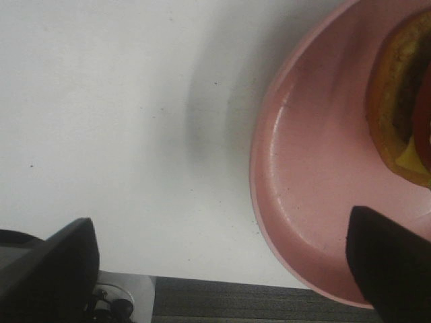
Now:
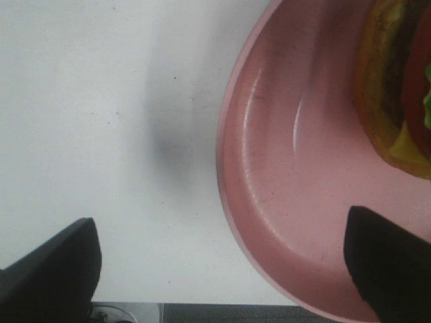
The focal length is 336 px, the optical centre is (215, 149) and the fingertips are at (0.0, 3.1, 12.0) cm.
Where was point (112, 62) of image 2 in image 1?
[164, 65]
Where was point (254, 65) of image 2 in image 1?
[289, 80]
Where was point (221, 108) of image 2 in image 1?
[255, 112]
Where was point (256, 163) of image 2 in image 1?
[279, 161]
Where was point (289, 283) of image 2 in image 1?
[297, 266]
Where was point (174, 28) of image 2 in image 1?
[220, 40]
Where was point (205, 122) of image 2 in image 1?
[236, 123]
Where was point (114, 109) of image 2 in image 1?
[160, 105]
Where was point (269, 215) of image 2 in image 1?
[284, 207]
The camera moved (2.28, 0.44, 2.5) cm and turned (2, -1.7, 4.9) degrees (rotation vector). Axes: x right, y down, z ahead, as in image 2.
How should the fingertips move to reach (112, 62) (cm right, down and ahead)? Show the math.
Same point in image 1: (164, 65)
Lens distortion: small
Corrected for the turn = (164, 65) rotated by (-2, 1.7, -4.9) degrees = (168, 82)
Parallax in x = 168 - 112 = 56 px
Pixels from centre = 168 - 215 = -47 px
Depth = (focal length * move right - pixels from centre * move ahead) / parallax = (336 * 2.28 - (-47) * 2.5) / 56 = (766.08 - (-117.5)) / 56 = 883.58 / 56 = 15.8 cm
Right of the camera = (x - centre x) * depth / focal length = (112 - 215) * 15.8 / 336 = -4.8 cm
Down from the camera = (y - centre y) * depth / focal length = (62 - 149) * 15.8 / 336 = -4.1 cm
Offset = (right, down, depth) - fingertips = (-4.8, -4.1, 15.8) - (0.0, 3.1, 12.0) = (-4.8, -7.2, 3.8) cm
Between the fingers? no
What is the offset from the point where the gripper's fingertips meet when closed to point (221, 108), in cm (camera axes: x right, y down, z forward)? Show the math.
Same point in image 1: (255, 112)
Lens distortion: small
Corrected for the turn = (255, 112) rotated by (-2, 1.7, -4.9) degrees = (262, 120)
Parallax in x = 262 - 221 = 41 px
Pixels from centre = 262 - 215 = 47 px
Depth = (focal length * move right - pixels from centre * move ahead) / parallax = (336 * 2.28 - 47 * 2.5) / 41 = (766.08 - 117.5) / 41 = 648.58 / 41 = 15.8 cm
Right of the camera = (x - centre x) * depth / focal length = (221 - 215) * 15.8 / 336 = 0.3 cm
Down from the camera = (y - centre y) * depth / focal length = (108 - 149) * 15.8 / 336 = -1.9 cm
Offset = (right, down, depth) - fingertips = (0.3, -1.9, 15.8) - (0.0, 3.1, 12.0) = (0.3, -5.0, 3.8) cm
Between the fingers? no
